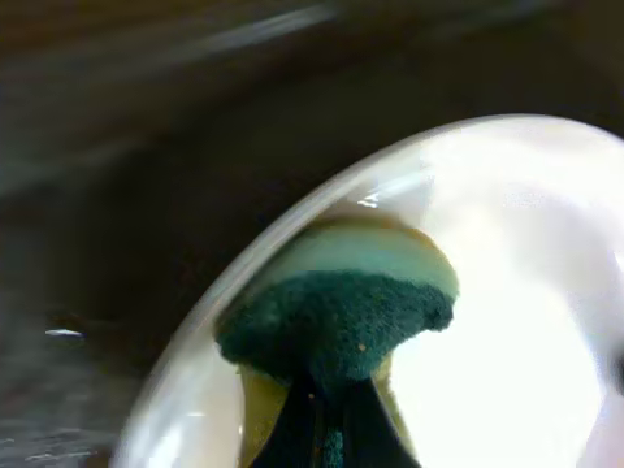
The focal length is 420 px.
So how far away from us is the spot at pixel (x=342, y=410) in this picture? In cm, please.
I'd estimate 7 cm.
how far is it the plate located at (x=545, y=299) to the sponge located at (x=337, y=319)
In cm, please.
I get 9 cm.
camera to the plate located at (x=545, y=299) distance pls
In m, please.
Around 0.14 m.
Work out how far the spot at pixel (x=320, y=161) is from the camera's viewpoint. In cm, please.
Looks like 10 cm.
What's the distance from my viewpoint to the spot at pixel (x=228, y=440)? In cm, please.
I'd estimate 11 cm.
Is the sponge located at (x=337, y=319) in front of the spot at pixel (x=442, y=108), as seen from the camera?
Yes.
